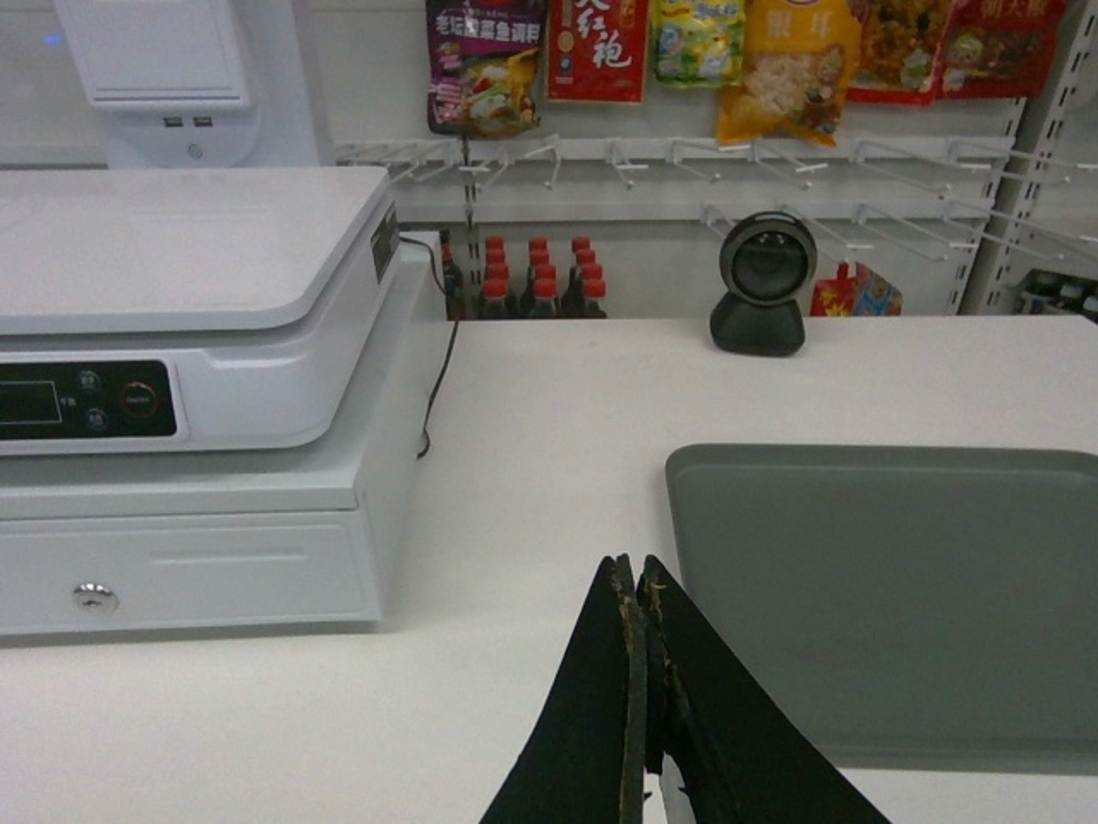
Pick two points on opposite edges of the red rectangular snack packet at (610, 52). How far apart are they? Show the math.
Real span ≈ 14.1 cm
Edges: (546, 52), (645, 52)
Span in pixels = 645 − 546 = 99 px
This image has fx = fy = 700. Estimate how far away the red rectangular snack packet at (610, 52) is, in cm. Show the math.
Depth = focal length × real span ÷ span in pixels = 700 × 14.1 ÷ 99 = 99.7 cm
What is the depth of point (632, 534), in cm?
46.4
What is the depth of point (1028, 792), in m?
0.319
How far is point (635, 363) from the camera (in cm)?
67.5
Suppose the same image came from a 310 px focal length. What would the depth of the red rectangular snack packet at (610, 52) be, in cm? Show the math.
Depth = focal length × real span ÷ span in pixels = 310 × 14.1 ÷ 99 = 44.2 cm
